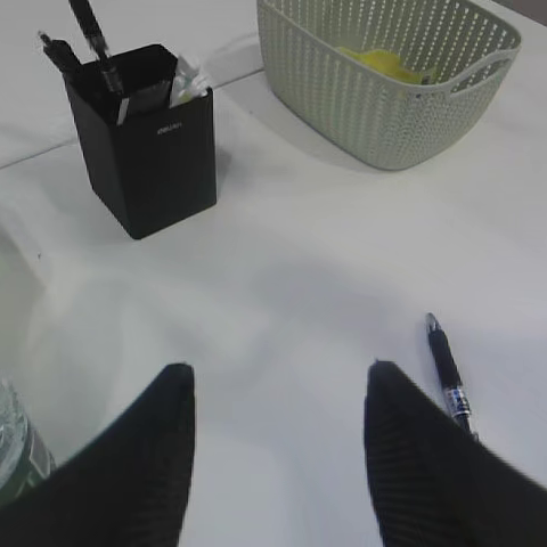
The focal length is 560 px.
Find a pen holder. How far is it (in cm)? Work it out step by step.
Position in the image: (150, 164)
Edge pixels: (127, 51), (175, 223)
Apparent span = √((175 − 127)² + (223 − 51)²) = 179 px
Physical span ≈ 12.7 cm
Depth = focal length × physical span / apparent span = 560 × 12.7 / 179 = 39.7 cm
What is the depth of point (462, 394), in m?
0.339
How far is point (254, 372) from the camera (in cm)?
35.1
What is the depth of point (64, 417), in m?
0.327
